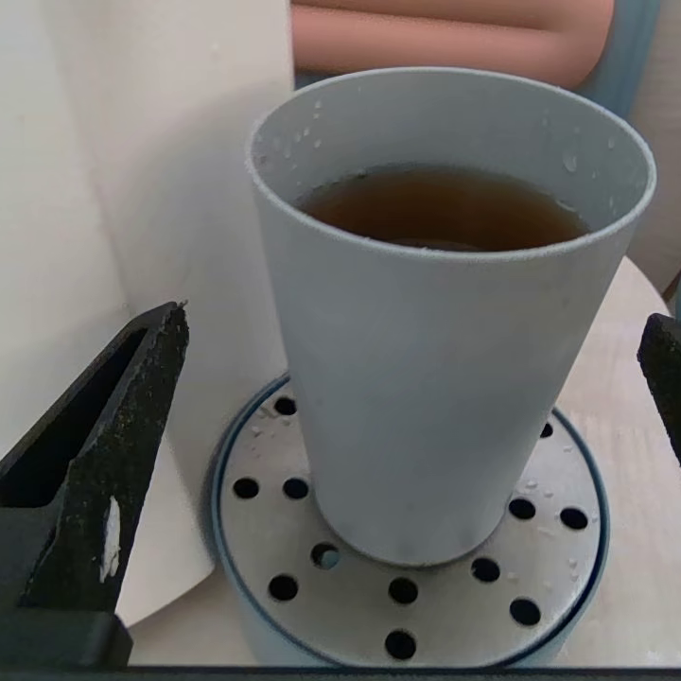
How broad is the cup located at 435,334?
A. 7 cm
B. 1 cm
C. 2 cm
D. 4 cm
A. 7 cm
From end to end, how long is the cup located at 435,334?
A. 11 cm
B. 7 cm
A. 11 cm
